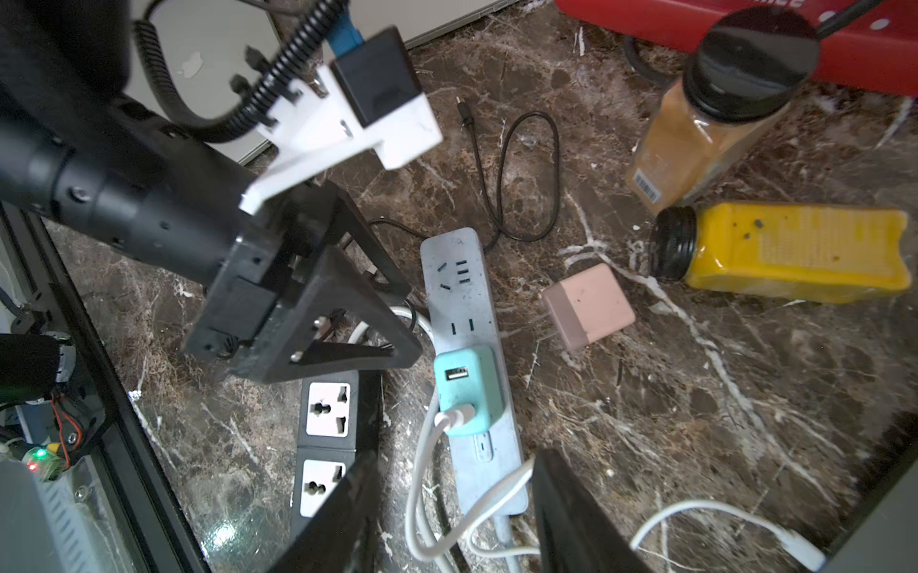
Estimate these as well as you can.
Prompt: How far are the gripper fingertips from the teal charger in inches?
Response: 2.8

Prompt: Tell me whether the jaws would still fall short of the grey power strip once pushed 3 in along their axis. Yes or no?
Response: yes

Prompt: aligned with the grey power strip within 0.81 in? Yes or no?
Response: yes

